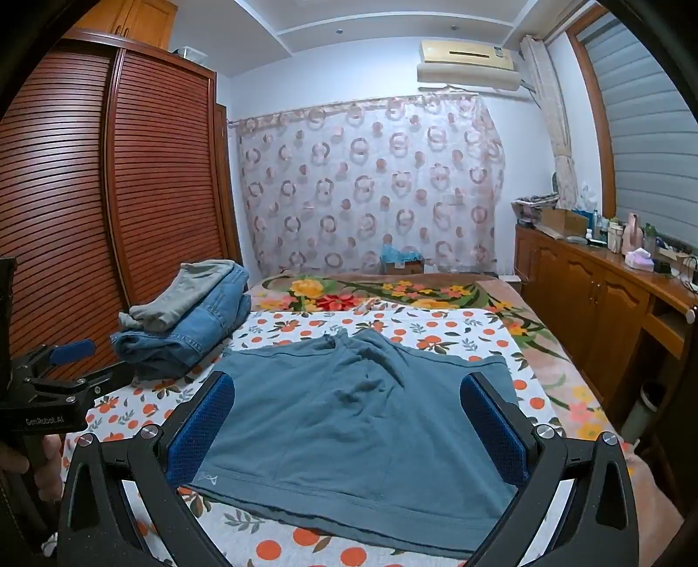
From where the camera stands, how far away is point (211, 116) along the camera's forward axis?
1110 mm

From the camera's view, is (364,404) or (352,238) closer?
(364,404)

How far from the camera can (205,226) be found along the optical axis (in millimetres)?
1218

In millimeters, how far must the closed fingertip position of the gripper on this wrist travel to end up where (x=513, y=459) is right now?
83

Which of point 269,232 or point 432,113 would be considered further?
point 269,232

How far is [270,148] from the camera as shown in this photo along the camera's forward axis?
2.070 m

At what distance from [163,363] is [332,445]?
0.291 meters

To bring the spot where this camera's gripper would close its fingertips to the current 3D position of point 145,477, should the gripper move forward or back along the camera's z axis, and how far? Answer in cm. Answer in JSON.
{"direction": "back", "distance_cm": 8.5}

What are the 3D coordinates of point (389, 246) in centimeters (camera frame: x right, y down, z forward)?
(33.2, -43.6, 215.7)

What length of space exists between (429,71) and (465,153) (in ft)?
2.335

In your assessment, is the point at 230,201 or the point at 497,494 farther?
the point at 230,201

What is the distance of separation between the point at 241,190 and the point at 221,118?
73.6cm

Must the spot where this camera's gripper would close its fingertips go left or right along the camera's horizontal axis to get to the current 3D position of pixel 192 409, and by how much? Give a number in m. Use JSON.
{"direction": "left", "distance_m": 0.057}

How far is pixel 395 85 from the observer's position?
1.678 m

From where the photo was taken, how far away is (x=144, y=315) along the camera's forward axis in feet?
1.069

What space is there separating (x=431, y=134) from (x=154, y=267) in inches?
79.05

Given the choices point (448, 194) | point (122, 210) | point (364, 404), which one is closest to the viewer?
point (364, 404)

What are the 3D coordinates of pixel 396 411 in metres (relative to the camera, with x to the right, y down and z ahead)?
(0.052, 0.118, 0.275)

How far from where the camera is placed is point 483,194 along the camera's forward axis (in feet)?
6.013

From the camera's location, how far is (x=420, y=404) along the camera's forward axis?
279mm

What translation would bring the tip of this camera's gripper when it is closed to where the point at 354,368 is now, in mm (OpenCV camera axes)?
(7, 51, 223)

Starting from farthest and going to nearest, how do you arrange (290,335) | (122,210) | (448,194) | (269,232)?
(269,232), (448,194), (122,210), (290,335)

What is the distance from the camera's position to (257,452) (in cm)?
23.4

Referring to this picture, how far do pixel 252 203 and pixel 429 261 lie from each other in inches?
63.99

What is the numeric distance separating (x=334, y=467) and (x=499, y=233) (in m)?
2.236

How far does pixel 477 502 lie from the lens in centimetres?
15.6

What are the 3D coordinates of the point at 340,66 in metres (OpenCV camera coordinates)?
(-0.060, -1.976, 1.701)
